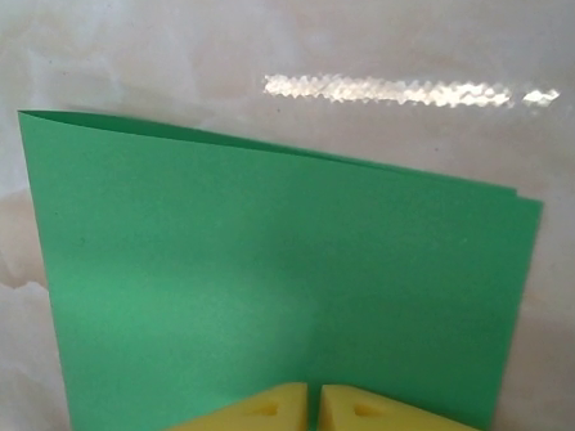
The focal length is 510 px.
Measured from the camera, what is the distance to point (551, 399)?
6.9 centimetres

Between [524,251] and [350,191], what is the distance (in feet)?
0.09

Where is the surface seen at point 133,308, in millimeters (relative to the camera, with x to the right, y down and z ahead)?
(-33, 20, 112)

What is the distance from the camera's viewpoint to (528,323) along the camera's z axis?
68 mm

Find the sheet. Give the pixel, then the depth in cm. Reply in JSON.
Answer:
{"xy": [278, 274], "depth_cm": 8.8}

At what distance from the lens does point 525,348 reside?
2.73 inches

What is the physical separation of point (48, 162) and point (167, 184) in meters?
0.04

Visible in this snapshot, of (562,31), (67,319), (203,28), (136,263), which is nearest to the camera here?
(562,31)

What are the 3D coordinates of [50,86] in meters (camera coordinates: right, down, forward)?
(-0.050, -0.027, 0.109)

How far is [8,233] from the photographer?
0.13 metres

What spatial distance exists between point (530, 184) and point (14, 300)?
13.5cm

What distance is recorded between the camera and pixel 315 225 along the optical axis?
0.08m

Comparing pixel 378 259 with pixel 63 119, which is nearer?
pixel 378 259

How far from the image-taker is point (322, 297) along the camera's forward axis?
0.276 ft

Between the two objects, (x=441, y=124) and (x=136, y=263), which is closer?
(x=441, y=124)

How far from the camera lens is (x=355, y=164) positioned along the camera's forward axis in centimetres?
7.6

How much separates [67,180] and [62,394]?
0.219 feet

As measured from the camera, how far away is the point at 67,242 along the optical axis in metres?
0.12
